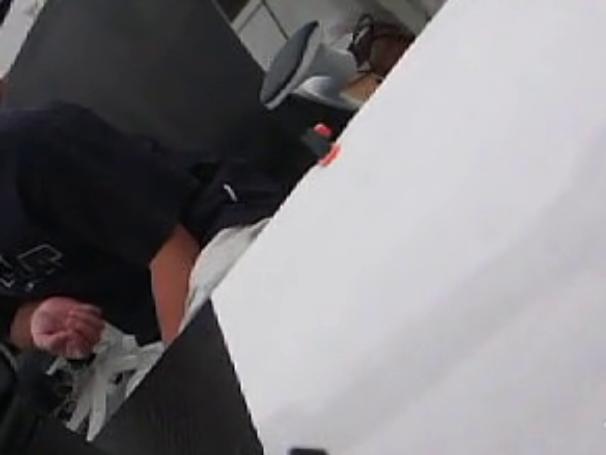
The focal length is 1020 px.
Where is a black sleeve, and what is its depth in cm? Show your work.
Location: (92, 181)
Endpoints: (21, 145), (172, 227)
Size in the image = sqrt((172 - 21)^2 + (227 - 145)^2) = 172 px
True size ≈ 23.0 cm
Depth = focal length * true size / size in the image = 1020 * 23.0 / 172 = 136.4 cm
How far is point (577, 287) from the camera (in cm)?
34.5
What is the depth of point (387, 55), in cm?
237.8
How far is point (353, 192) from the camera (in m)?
0.592
